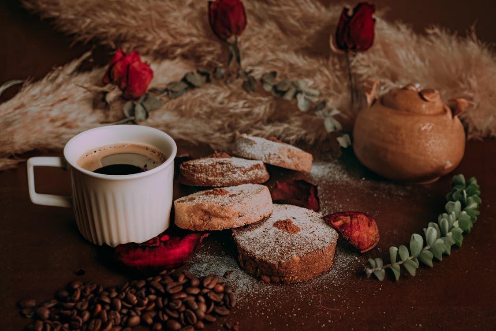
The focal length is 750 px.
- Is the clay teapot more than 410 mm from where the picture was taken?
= Yep.
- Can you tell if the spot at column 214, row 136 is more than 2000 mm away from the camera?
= Nope.
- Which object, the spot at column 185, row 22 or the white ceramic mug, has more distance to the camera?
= spot at column 185, row 22
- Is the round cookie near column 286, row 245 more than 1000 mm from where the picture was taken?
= Nope.
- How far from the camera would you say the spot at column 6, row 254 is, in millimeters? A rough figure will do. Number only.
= 539
